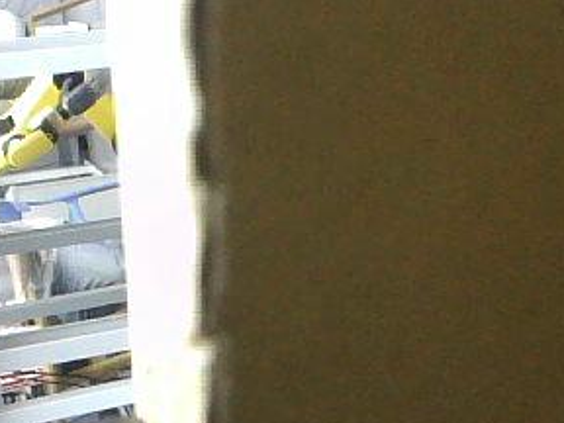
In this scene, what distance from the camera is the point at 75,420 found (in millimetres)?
2087

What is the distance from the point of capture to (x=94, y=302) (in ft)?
8.284

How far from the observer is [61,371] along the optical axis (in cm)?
212.6

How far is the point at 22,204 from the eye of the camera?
13.994 ft

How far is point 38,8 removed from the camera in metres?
4.975

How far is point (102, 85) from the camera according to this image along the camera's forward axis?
3.424m
